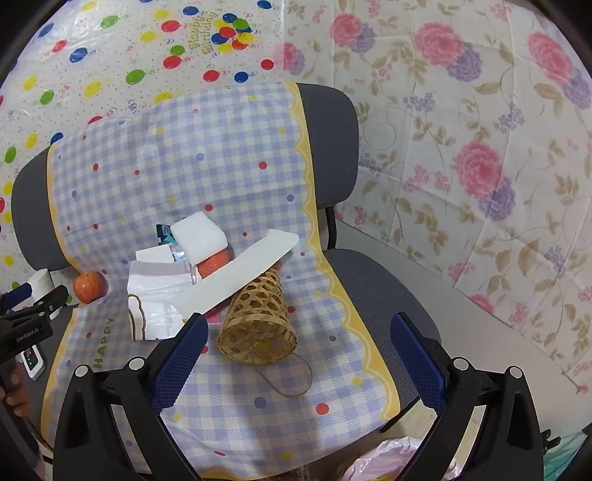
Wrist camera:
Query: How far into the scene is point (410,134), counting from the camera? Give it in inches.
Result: 16.2
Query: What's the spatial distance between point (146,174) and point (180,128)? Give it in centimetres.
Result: 10.6
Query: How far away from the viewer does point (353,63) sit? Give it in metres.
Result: 0.418
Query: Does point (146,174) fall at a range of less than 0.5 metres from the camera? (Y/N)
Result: Y
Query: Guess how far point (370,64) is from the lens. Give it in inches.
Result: 15.2
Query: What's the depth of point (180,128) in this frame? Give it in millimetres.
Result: 336
